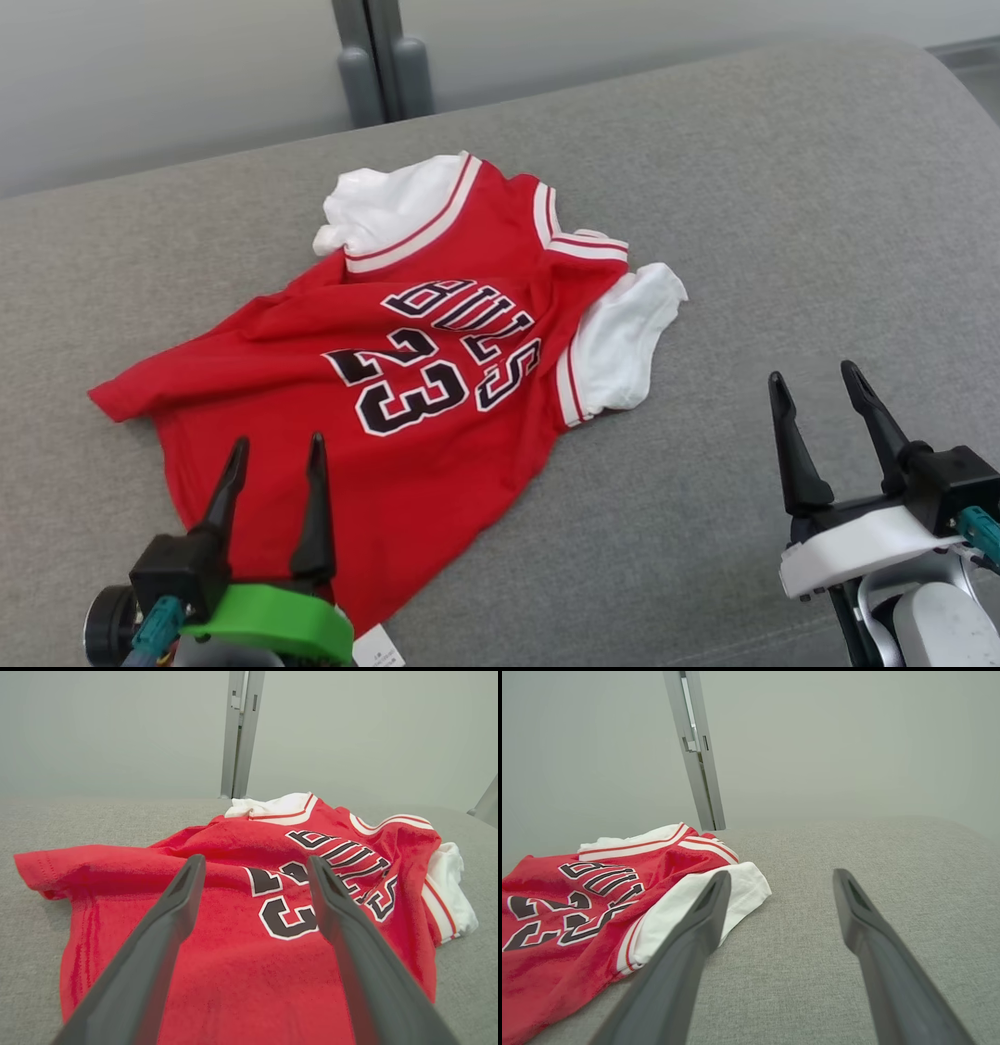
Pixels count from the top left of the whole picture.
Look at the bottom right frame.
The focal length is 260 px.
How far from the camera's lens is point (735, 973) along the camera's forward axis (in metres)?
0.21

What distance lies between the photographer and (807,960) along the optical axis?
0.22 metres

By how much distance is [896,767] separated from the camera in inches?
26.28

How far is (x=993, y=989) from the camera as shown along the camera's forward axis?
0.18m

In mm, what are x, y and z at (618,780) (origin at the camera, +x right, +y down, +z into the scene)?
(-368, -215, 738)

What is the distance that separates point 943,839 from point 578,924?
1.609 ft

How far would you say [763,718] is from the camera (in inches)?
24.94

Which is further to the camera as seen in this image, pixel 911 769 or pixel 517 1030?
pixel 911 769

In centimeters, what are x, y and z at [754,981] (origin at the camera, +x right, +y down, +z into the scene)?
(0.3, 10.0, 20.8)

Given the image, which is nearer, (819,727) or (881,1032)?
(881,1032)

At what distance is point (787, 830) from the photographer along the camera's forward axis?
0.45 metres

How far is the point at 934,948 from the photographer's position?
0.21m

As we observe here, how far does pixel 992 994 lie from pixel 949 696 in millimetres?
704

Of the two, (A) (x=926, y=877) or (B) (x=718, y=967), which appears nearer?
(B) (x=718, y=967)

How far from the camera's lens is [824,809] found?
743 mm

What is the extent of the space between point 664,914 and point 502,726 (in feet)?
2.73

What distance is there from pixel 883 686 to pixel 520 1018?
0.81m

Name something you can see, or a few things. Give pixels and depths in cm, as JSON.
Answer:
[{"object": "jersey", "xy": [544, 914], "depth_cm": 27.9}, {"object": "white sleeve", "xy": [672, 908], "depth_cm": 23.2}]
